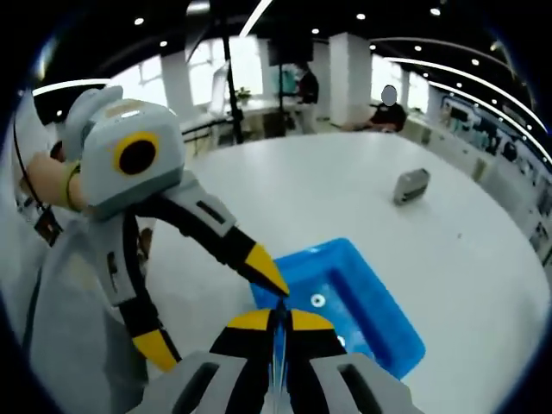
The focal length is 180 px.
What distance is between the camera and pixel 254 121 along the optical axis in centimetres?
236.3

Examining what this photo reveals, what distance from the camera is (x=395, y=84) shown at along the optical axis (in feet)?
10.285

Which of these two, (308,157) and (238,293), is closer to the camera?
(238,293)

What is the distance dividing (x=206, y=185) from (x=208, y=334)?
1.170ft

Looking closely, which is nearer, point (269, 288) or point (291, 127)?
point (269, 288)

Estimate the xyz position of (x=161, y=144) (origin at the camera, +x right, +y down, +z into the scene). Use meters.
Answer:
(-0.066, -0.043, 0.082)

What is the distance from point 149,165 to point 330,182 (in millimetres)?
383

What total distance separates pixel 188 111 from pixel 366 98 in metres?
3.771

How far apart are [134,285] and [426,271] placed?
35.0 cm

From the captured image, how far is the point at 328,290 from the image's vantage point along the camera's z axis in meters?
0.210

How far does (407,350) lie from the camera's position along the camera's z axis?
0.356 ft

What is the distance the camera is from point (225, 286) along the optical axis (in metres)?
0.224

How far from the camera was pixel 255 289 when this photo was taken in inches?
6.69

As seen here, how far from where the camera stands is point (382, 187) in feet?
1.272

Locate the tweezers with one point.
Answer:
[279,350]

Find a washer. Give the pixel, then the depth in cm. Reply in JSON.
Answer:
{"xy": [317, 300], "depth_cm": 20.1}

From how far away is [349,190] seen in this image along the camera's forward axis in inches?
14.98

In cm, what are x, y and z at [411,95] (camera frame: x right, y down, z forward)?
(390.1, -368.0, 330.5)
